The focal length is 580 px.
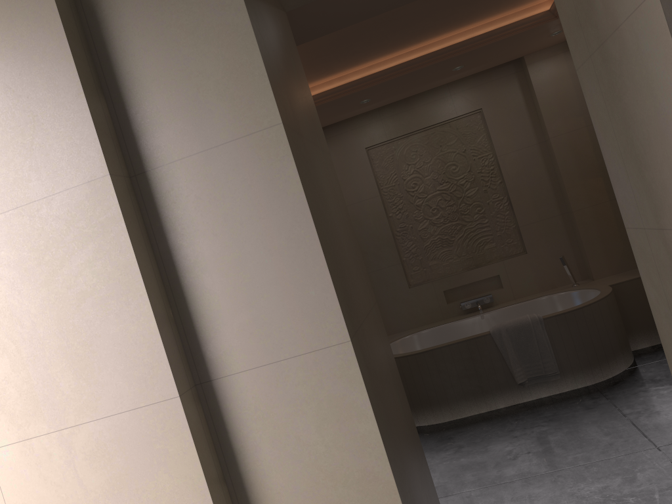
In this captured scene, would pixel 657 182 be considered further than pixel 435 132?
No

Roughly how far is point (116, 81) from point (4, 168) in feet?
1.30

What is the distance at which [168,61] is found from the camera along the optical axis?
65.2 inches

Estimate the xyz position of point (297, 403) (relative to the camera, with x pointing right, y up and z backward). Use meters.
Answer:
(-0.11, -0.43, -1.65)

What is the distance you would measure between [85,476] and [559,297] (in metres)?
4.10

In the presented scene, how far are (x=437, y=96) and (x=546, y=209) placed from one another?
4.48 ft

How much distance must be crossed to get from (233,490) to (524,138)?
4.19 m

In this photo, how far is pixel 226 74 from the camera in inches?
64.2

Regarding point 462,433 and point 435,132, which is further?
point 435,132

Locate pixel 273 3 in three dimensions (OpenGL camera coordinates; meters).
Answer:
(-0.23, 0.92, -2.15)

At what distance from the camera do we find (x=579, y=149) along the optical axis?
189 inches

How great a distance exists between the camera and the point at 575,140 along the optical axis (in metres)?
4.81

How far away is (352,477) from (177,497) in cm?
49

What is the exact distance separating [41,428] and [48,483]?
16 centimetres

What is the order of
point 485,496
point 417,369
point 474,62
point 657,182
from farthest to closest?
1. point 474,62
2. point 417,369
3. point 485,496
4. point 657,182

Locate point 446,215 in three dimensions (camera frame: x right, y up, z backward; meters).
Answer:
(0.99, 0.32, -5.19)

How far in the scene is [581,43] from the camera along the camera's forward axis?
2.08 m

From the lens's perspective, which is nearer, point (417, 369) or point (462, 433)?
point (462, 433)

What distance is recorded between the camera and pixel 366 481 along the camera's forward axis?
1.63 meters

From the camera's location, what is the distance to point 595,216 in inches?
190

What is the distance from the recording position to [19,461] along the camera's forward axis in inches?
65.8

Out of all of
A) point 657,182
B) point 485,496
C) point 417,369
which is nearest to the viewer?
point 657,182

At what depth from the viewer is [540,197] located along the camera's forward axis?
5.02 metres
